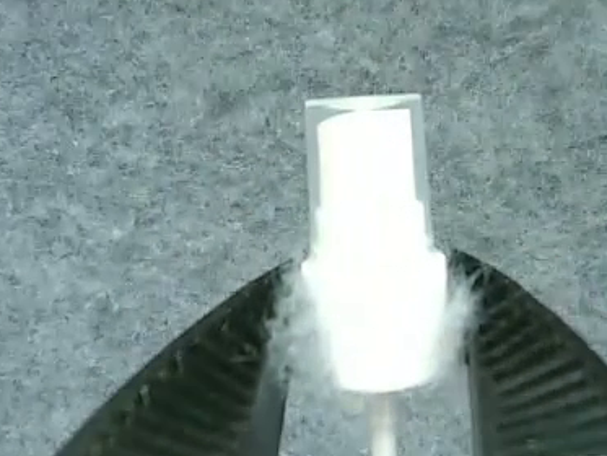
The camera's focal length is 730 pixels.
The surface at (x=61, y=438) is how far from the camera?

270mm

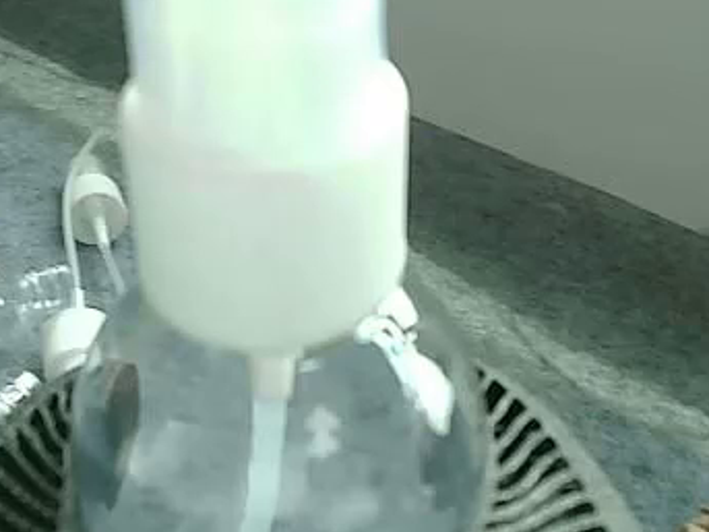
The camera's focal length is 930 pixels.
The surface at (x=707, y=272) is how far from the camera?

429mm

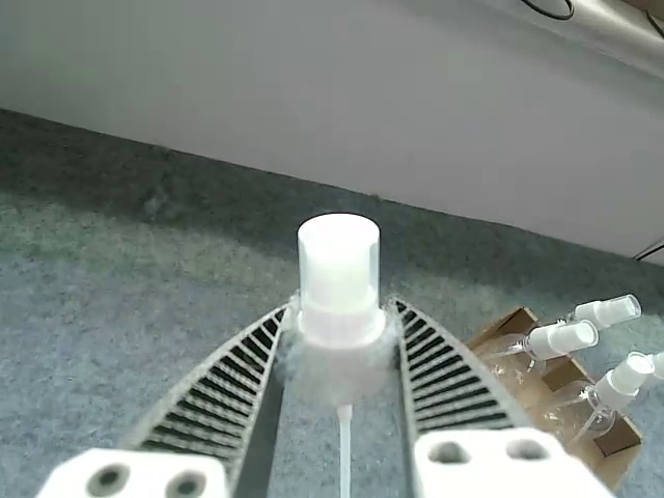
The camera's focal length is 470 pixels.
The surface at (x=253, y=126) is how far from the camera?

475mm

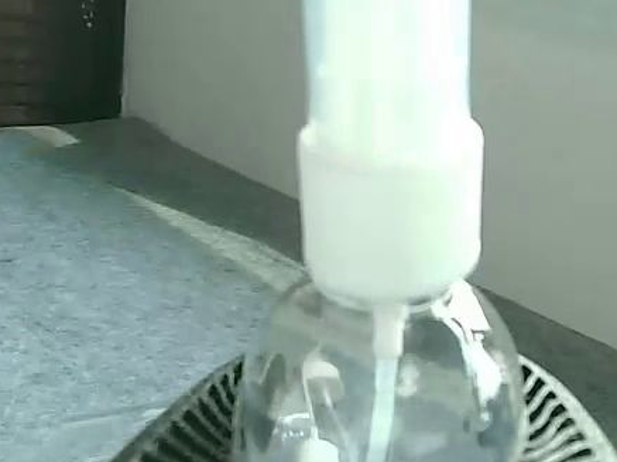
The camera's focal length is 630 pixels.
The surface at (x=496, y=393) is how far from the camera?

97mm

